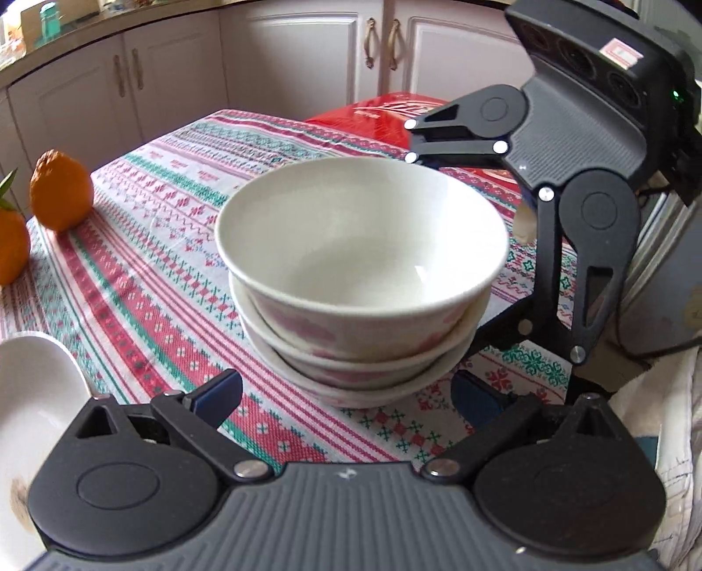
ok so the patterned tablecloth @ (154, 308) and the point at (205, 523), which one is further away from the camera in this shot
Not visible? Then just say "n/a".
The patterned tablecloth @ (154, 308).
